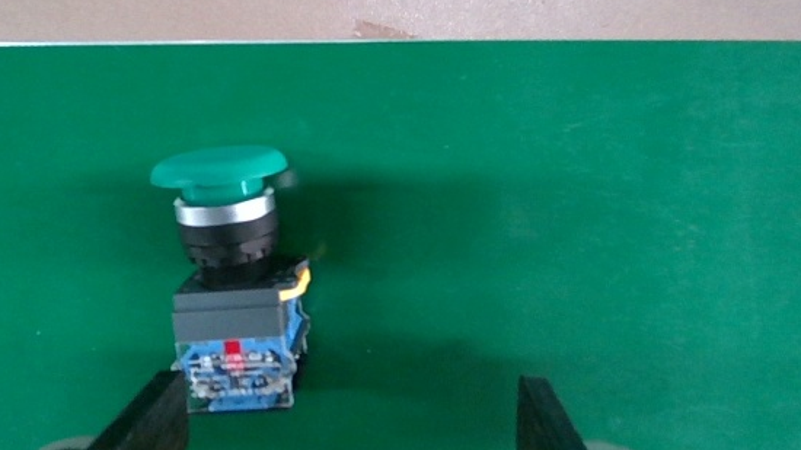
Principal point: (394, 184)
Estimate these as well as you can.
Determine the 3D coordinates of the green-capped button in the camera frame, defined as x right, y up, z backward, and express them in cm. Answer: (-5.1, 0.3, -15.5)
